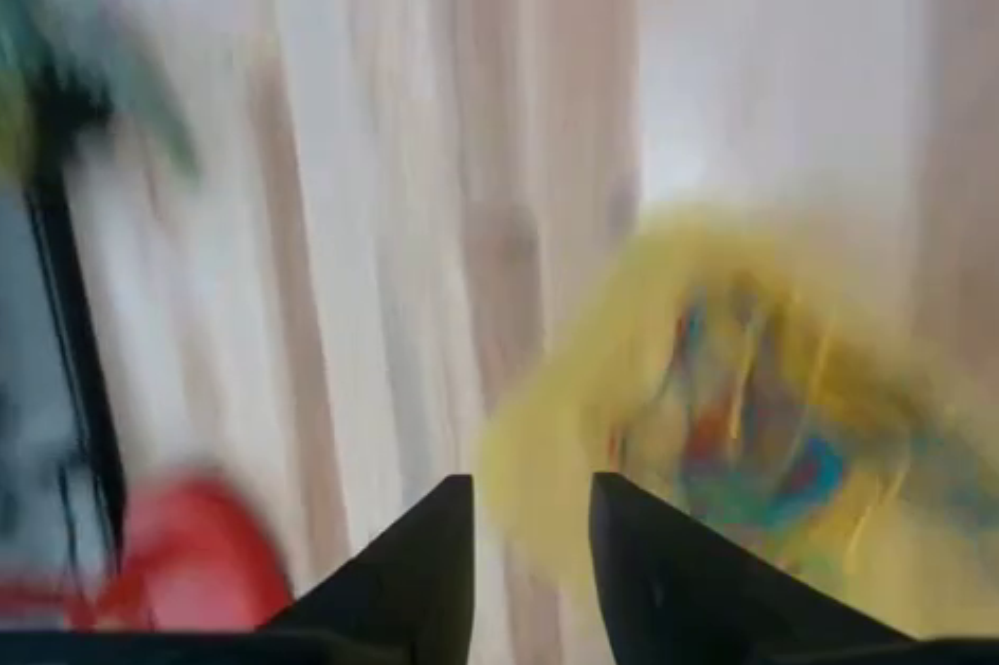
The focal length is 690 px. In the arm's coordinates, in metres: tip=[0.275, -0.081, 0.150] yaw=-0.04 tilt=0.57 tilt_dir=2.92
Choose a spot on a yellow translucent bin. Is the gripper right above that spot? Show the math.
Yellow translucent bin: at (720, 388)
Where the gripper would land: (749, 340)
Error right in the image ≈ -0.009 m
Error up in the image ≈ -0.019 m
Image right, in the arm's axes = (cos(yaw), sin(yaw)) = (cos(-0.04), sin(-0.04)) = (0.999, -0.040)
Image up, in the arm's axes = (-sin(yaw), cos(yaw)) = (0.040, 0.999)
Move = error right × image right + error up × image up = -0.009 × (0.999, -0.040) + (-0.019) × (0.040, 0.999) = (-0.010, -0.019) m
Target = tip + move = (0.275, -0.081) + (-0.010, -0.019) = (0.265, -0.100) m
Distance to move = √((-0.010)² + (-0.019)²) = 0.021 m
Lined up (within 0.02 m)? 0.021 ≥ 0.02, so no
